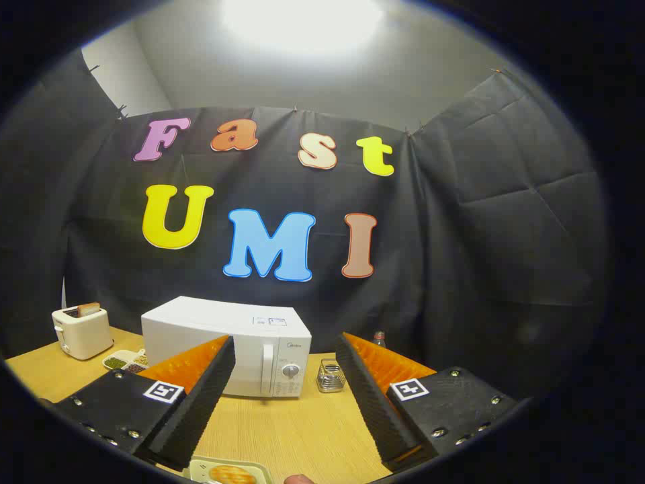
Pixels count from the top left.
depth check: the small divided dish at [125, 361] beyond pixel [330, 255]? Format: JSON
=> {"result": false}
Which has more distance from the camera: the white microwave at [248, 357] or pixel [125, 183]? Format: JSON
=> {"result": "pixel [125, 183]"}
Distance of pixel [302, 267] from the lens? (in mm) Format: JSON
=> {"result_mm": 852}
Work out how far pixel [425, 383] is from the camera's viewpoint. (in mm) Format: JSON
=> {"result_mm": 70}
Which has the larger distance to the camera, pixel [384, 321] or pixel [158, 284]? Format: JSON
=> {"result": "pixel [384, 321]"}
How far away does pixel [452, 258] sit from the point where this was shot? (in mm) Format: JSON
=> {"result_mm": 766}
